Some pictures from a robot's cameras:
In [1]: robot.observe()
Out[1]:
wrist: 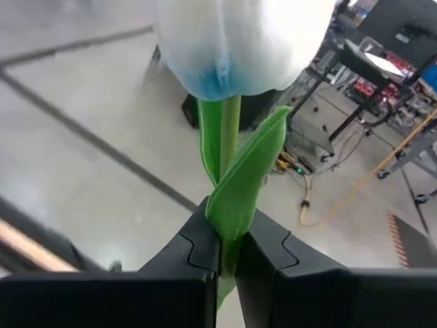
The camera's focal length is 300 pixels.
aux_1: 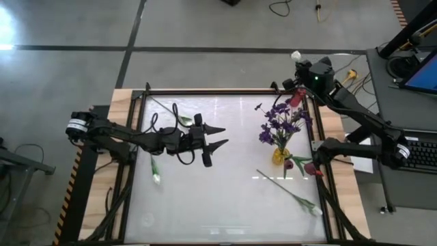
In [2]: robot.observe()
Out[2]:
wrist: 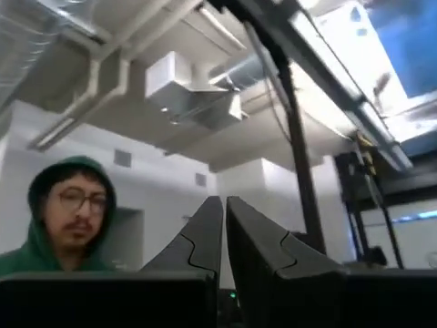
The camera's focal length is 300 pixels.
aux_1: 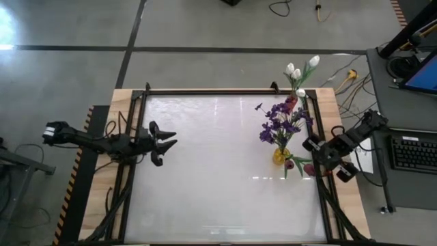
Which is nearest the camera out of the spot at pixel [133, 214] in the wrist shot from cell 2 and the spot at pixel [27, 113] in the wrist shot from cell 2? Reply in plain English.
That would be the spot at pixel [27, 113] in the wrist shot from cell 2.
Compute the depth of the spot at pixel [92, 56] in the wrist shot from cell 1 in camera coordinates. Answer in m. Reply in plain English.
Around 2.29 m.
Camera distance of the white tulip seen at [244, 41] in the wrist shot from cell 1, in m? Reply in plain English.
Maybe 0.07 m.
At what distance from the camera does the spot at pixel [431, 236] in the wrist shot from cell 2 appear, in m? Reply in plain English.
Maybe 3.73 m.
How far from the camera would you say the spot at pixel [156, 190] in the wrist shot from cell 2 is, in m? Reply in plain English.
3.80 m.
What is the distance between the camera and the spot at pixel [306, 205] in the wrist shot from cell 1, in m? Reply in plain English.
It's 2.33 m away.
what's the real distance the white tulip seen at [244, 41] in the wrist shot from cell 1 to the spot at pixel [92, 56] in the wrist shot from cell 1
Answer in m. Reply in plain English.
I get 2.58 m.
